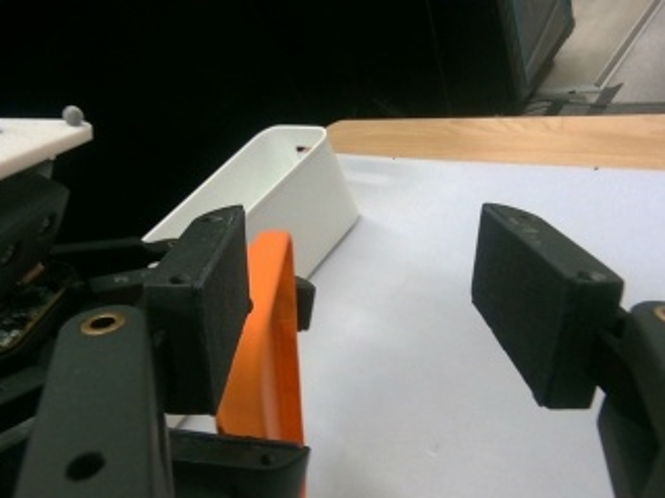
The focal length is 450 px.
(1) Hey, which is nearer the camera, pixel (158, 299) or pixel (138, 75)?
Solution: Between pixel (158, 299) and pixel (138, 75), the lens is nearest to pixel (158, 299).
(2) Seen from the camera, which is farther off, pixel (439, 129) or pixel (406, 214)?
Solution: Of pixel (439, 129) and pixel (406, 214), the more distant from the viewpoint is pixel (439, 129).
(3) Report the depth value at pixel (483, 96). A rough figure will do.
Solution: The distance between the camera and pixel (483, 96) comes out to 157 cm.
(4) What distance separates pixel (510, 167) from the camera? A rough figure will do.
Solution: Pixel (510, 167) sits 40 cm from the camera.
(5) Depth to pixel (541, 467), please. A rough figure will do.
Solution: From the lens, pixel (541, 467) is about 22 cm away.
(6) Report the point-to-point distance between pixel (510, 167) and pixel (439, 129). A rough figure will do.
Solution: The estimated distance from pixel (439, 129) to pixel (510, 167) is 16 cm.
